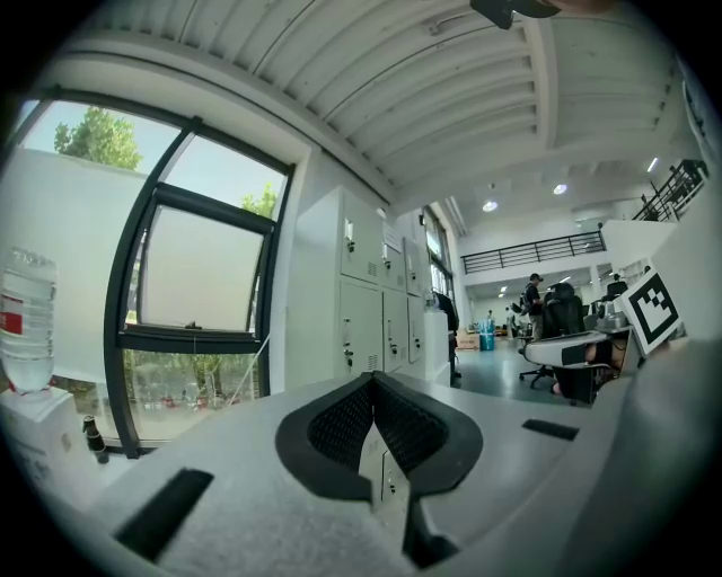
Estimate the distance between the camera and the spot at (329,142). The camera's distance to the spot at (329,142) comes out to 47.8in.
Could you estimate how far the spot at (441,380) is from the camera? Relative to the camera, the spot at (441,380) sits at a depth of 49.2in.
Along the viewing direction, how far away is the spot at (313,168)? The distance from the camera to the spot at (313,168) is 45.8in.
